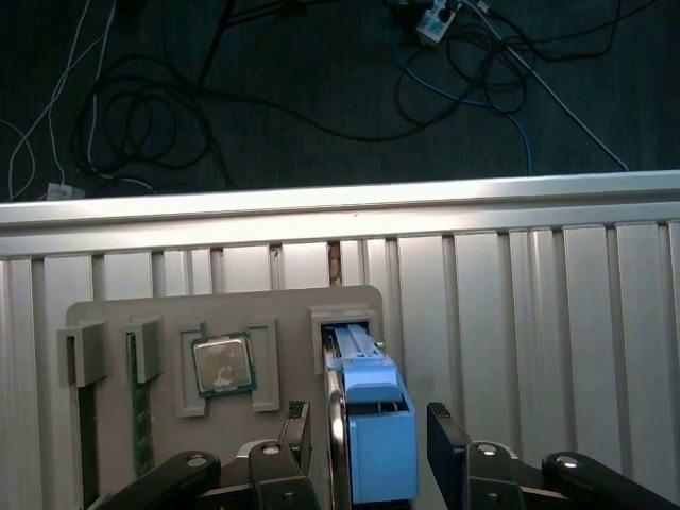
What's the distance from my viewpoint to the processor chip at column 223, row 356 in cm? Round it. approx. 26 cm
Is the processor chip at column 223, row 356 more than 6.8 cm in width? no
